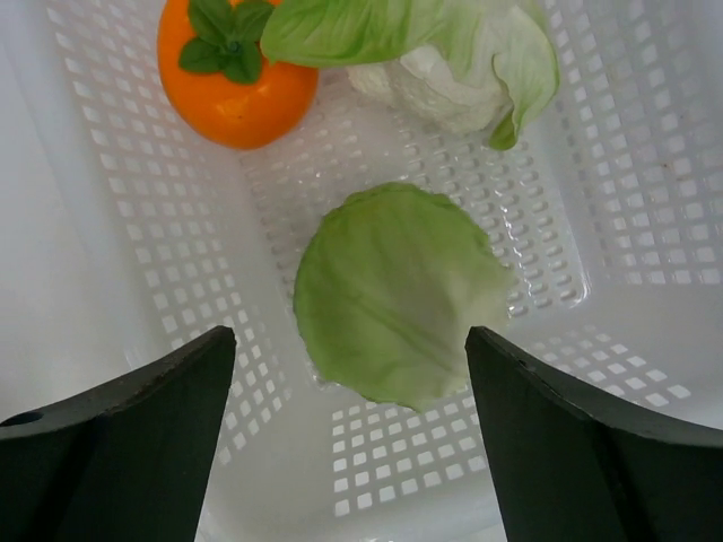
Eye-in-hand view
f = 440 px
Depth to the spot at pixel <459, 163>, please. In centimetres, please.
about 26.6 cm
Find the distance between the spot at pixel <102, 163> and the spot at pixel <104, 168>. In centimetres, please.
about 0.2 cm
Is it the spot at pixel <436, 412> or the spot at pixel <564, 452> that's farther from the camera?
the spot at pixel <436, 412>
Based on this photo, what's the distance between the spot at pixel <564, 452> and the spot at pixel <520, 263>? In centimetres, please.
about 20.1 cm
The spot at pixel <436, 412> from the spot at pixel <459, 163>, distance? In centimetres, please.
about 14.5 cm
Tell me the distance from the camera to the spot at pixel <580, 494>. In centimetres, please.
about 7.6 cm
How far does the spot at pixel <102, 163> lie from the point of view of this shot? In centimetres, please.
about 17.7 cm
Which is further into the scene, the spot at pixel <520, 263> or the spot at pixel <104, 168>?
the spot at pixel <520, 263>
